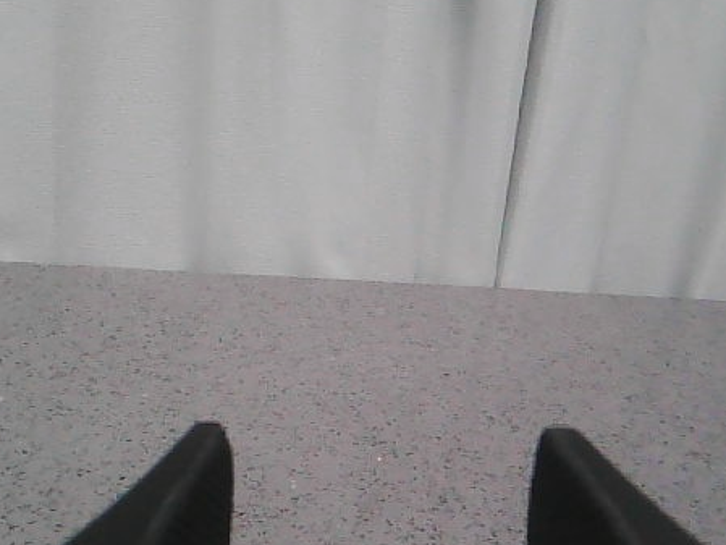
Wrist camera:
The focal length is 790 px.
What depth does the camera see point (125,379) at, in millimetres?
Estimated at 463 mm.

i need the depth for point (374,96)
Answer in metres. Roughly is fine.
That's 0.60 m.

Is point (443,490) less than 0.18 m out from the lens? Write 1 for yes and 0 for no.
0

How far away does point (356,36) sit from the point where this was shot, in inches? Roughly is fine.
I'd say 23 in.

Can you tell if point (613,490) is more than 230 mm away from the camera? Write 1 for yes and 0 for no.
0

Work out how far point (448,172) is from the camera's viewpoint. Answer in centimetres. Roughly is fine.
Looks like 65 cm.

